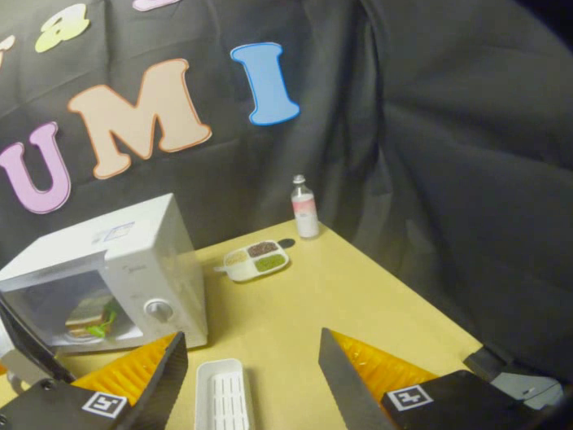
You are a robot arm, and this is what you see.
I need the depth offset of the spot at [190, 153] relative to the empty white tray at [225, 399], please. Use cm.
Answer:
41.3 cm.
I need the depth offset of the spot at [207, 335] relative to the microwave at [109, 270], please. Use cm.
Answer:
13.6 cm.
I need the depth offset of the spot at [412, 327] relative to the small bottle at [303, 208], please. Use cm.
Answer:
-33.4 cm.
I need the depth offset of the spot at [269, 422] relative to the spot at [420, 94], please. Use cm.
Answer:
-42.1 cm.
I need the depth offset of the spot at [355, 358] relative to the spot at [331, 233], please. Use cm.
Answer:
-63.5 cm.
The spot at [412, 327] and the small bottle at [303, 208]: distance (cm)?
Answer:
43.7 cm.
